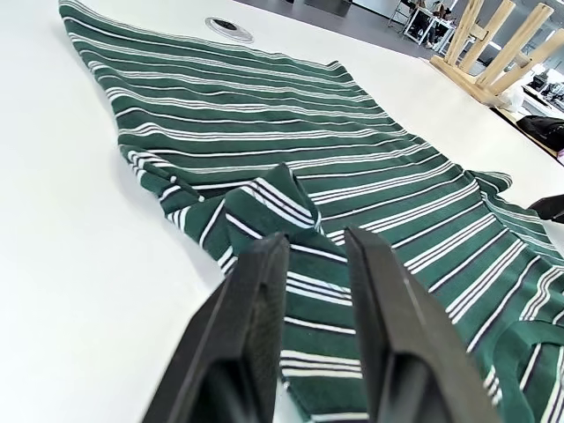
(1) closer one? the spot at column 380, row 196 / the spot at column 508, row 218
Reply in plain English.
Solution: Between the spot at column 380, row 196 and the spot at column 508, row 218, the lens is nearest to the spot at column 380, row 196.
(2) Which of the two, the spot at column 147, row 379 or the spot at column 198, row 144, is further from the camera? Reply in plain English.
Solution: In terms of distance to the camera, between the spot at column 147, row 379 and the spot at column 198, row 144 the larger belongs to the spot at column 198, row 144.
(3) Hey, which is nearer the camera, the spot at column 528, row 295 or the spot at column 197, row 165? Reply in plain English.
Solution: Between the spot at column 528, row 295 and the spot at column 197, row 165, the one closer to the camera is the spot at column 197, row 165.
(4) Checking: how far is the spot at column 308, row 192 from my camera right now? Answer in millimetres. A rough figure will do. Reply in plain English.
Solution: Looking through the camera, the spot at column 308, row 192 is about 213 mm away.
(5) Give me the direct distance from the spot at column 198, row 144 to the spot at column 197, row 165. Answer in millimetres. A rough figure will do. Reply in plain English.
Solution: distance from the spot at column 198, row 144 to the spot at column 197, row 165 is roughly 27 mm
